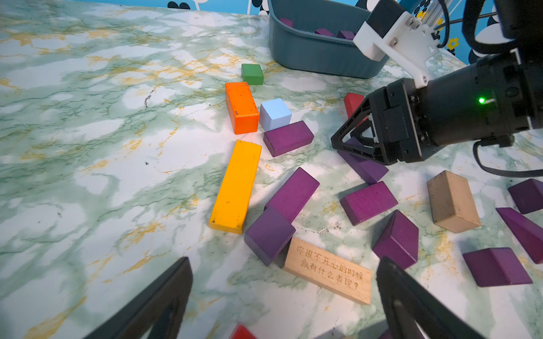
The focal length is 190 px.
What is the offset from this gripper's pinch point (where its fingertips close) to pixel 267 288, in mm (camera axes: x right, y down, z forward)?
(-11, 51, 63)

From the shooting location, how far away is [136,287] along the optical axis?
5.64 inches

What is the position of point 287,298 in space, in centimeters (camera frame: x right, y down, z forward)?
(0.6, 10.9, 15.8)

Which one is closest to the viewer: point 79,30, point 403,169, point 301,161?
point 301,161

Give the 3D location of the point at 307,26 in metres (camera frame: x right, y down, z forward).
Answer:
(0.058, -0.271, 0.416)

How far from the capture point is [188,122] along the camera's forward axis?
0.24 m

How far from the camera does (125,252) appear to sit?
153 mm

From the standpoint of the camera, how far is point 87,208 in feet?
0.54

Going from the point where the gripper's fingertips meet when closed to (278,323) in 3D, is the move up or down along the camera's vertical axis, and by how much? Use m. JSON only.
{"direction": "down", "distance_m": 0.069}

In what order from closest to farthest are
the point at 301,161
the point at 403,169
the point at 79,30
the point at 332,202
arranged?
the point at 332,202 < the point at 301,161 < the point at 403,169 < the point at 79,30

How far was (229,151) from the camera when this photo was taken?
225mm

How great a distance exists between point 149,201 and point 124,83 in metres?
0.17

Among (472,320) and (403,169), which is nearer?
(472,320)

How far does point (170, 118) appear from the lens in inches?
9.22

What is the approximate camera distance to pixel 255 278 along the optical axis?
0.528 feet

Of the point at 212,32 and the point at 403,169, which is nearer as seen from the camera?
the point at 403,169

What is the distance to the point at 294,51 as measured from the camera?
31.2 centimetres

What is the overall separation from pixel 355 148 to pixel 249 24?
35.8 centimetres

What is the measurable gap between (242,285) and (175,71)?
0.28 metres

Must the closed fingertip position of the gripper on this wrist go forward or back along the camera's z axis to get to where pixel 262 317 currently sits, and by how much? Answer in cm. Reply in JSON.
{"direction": "forward", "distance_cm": 5.2}

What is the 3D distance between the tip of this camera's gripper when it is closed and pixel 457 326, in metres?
0.07

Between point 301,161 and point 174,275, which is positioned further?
point 301,161

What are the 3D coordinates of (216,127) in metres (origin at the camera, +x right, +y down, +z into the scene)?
(-0.082, -0.038, 0.241)

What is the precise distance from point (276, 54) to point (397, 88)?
23.5 cm

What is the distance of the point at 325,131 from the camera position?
27.8cm

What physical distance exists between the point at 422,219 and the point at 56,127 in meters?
0.42

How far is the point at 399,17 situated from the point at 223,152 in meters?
0.21
